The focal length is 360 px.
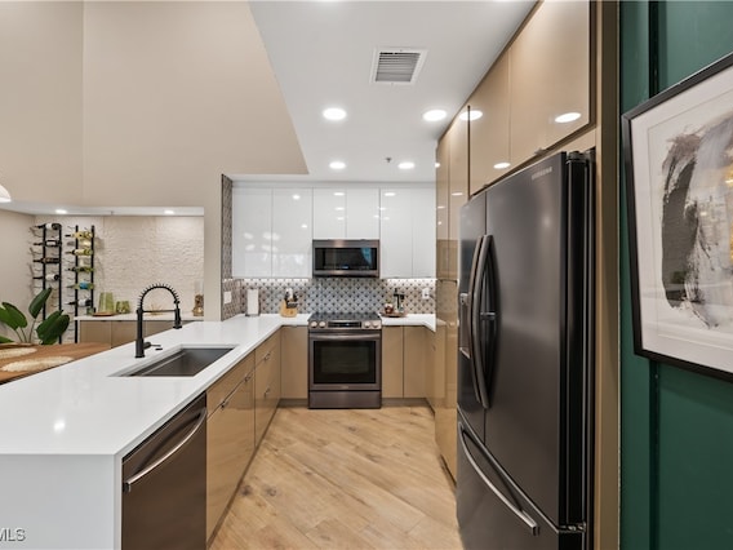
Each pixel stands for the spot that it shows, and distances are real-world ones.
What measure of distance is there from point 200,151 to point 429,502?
12.6ft

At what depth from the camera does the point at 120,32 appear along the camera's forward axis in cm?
377

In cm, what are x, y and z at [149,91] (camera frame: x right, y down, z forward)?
(-238, -200, 382)

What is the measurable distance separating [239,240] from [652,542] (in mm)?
3938

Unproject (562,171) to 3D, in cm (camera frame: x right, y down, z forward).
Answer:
(59, -31, 112)

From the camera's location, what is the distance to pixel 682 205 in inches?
34.0

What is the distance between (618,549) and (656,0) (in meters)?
1.53

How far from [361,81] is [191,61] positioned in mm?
2990

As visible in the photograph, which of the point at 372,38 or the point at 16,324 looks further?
the point at 16,324

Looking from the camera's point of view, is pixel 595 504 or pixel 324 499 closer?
pixel 595 504

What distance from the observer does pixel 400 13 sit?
56.5 inches

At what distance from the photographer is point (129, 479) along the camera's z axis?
1.09 metres

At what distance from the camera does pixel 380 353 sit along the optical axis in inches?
150

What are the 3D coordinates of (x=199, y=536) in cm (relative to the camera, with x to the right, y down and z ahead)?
(-78, 121, 163)

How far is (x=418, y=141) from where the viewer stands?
2.83 m

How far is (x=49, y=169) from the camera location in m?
3.72

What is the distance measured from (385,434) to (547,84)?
2.89 m

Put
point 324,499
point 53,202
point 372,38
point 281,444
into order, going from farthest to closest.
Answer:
point 53,202 > point 281,444 > point 324,499 > point 372,38

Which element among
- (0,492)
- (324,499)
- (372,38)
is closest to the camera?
(0,492)

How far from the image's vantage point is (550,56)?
127 centimetres

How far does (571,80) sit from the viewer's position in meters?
1.16

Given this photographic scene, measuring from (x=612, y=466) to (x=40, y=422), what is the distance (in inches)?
72.3

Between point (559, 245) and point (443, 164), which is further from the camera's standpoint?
point (443, 164)
